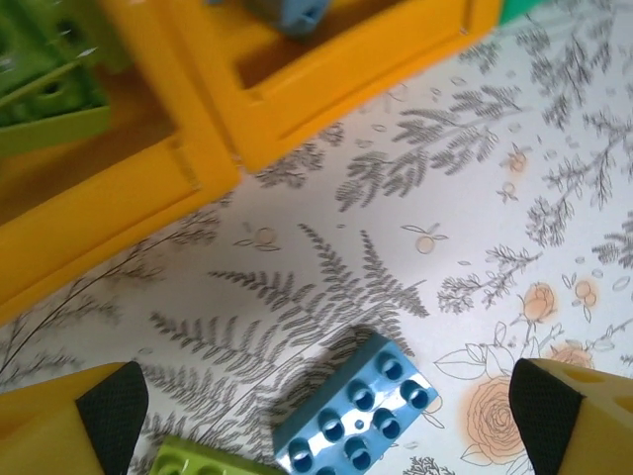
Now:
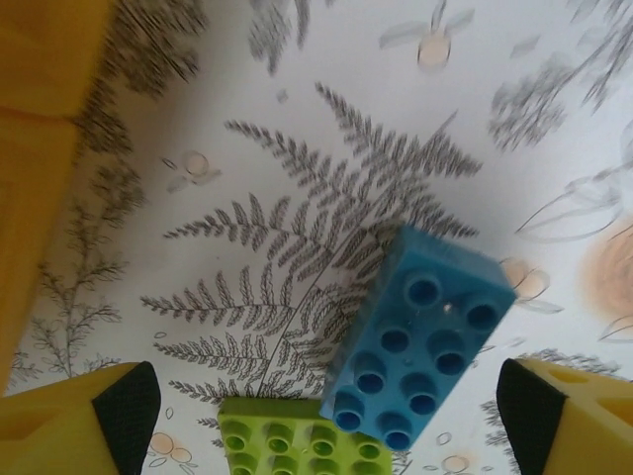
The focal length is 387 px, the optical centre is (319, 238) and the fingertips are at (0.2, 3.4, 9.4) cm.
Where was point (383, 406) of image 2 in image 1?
[329, 459]
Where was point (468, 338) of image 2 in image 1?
[405, 416]
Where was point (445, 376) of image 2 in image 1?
[386, 439]
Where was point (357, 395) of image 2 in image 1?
[311, 446]
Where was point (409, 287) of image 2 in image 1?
[384, 366]
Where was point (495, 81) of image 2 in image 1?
[446, 273]
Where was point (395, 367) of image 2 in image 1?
[348, 428]
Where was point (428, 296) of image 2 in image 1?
[395, 374]
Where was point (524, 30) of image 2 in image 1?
[465, 255]
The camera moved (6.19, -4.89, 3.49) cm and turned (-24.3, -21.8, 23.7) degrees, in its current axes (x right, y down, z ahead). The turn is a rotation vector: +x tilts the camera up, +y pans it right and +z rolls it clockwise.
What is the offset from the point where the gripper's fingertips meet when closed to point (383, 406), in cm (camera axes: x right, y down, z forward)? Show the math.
Same point in image 1: (329, 459)
Lens distortion: small
With the camera's turn undone = (329, 459) rotated by (24.3, 21.8, -23.7) degrees = (529, 239)
Shift in y = 239 − 406 = -167 px
Pixels from centre = 239 − 238 = 1 px
Depth = (focal length × move down − pixels from centre × move ahead) / shift = (387 × (-4.89) − 1 × 3.49) / (-167) = (-1892.43 − 3.49) / (-167) = -1895.92 / (-167) = 11.4 cm
Right of the camera = (x − centre x) × depth / focal length = (383 − 319) × 11.4 / 387 = 1.9 cm
Down from the camera = (y − centre y) × depth / focal length = (406 − 238) × 11.4 / 387 = 4.9 cm
Offset = (right, down, depth) − fingertips = (1.9, 4.9, 11.4) − (0.2, 3.4, 9.4) = (1.7, 1.5, 2.0) cm
Would closing now pinch that exact spot? no
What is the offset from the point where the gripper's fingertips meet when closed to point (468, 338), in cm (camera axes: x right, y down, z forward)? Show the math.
Same point in image 1: (405, 416)
Lens distortion: small
With the camera's turn undone = (405, 416) rotated by (24.3, 21.8, -23.7) degrees = (607, 173)
Shift in y = 173 − 338 = -165 px
Pixels from centre = 173 − 238 = -65 px
Depth = (focal length × move down − pixels from centre × move ahead) / shift = (387 × (-4.89) − (-65) × 3.49) / (-165) = (-1892.43 − (-226.85)) / (-165) = -1665.58 / (-165) = 10.1 cm
Right of the camera = (x − centre x) × depth / focal length = (468 − 319) × 10.1 / 387 = 3.9 cm
Down from the camera = (y − centre y) × depth / focal length = (338 − 238) × 10.1 / 387 = 2.6 cm
Offset = (right, down, depth) − fingertips = (3.9, 2.6, 10.1) − (0.2, 3.4, 9.4) = (3.7, -0.8, 0.7) cm
Would closing now pinch that exact spot? maybe
